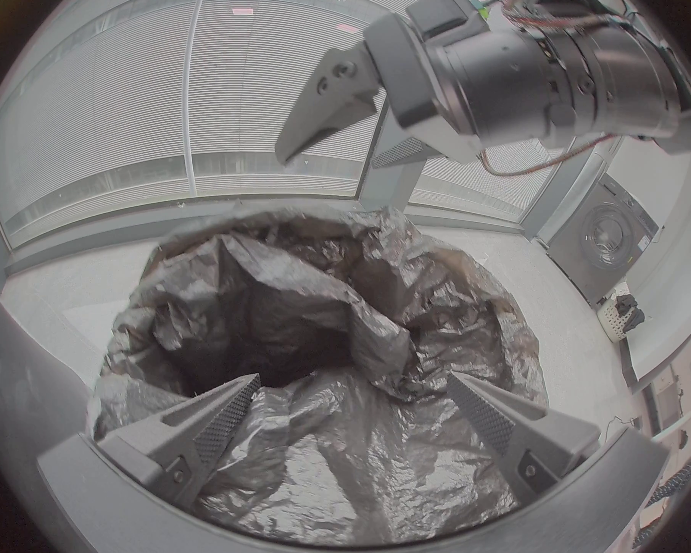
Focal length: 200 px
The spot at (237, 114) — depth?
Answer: 34.8 cm
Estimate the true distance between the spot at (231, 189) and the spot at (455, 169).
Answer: 82.7 cm
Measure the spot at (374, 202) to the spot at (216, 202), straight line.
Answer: 41.3 cm
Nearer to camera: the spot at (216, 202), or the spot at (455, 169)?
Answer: the spot at (216, 202)
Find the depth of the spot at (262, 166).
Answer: 46.1 cm
